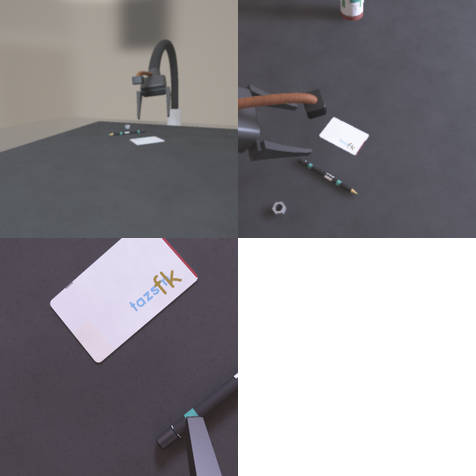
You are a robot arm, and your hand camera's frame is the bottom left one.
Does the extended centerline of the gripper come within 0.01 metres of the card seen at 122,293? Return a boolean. False
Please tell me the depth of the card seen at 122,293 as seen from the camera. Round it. 0.16 metres
